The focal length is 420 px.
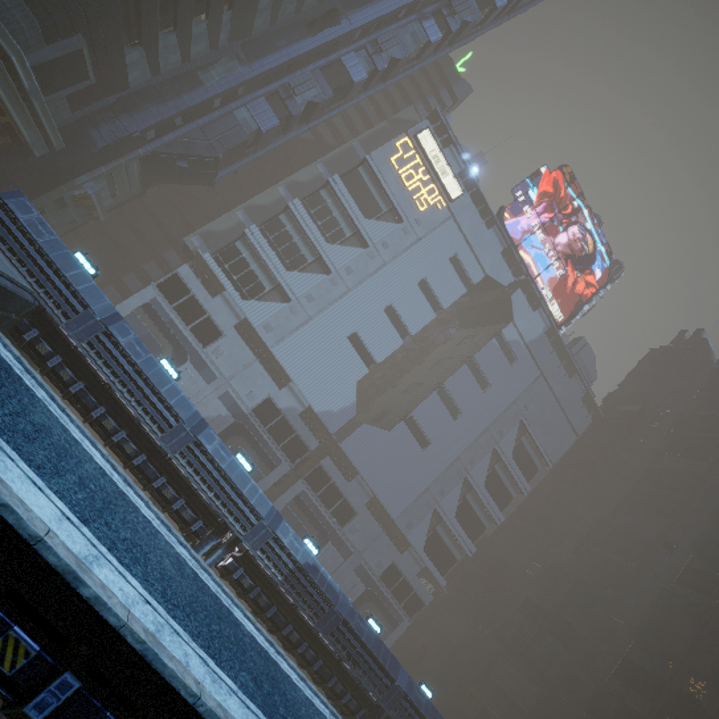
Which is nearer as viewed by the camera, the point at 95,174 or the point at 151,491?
the point at 151,491

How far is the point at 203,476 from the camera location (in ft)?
61.3

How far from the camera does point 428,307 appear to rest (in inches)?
2161

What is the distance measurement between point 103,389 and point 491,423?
50.4 metres

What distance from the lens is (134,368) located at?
17.8m

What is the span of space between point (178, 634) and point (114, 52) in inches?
1488

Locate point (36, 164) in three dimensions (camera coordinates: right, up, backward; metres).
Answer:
(-24.41, 14.61, -31.45)

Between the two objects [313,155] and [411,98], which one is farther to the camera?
[411,98]

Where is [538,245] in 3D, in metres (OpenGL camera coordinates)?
(25.51, 16.18, -62.87)

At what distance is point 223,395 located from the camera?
43.8 meters

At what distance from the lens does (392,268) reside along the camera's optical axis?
52.9m

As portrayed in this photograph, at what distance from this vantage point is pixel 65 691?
447 centimetres

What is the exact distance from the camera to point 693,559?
160ft

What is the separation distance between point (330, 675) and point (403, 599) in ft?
112

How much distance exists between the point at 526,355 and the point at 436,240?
20.9 metres

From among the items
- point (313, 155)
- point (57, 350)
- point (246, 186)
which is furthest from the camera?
point (313, 155)

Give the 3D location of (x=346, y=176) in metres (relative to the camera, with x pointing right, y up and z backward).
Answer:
(-1.71, 21.69, -51.51)

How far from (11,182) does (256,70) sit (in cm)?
2238

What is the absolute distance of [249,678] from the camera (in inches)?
254

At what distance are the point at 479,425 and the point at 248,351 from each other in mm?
32212

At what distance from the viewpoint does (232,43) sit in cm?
3746

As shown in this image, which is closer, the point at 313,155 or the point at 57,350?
the point at 57,350

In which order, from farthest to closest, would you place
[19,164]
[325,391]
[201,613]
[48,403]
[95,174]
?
[325,391]
[95,174]
[19,164]
[48,403]
[201,613]
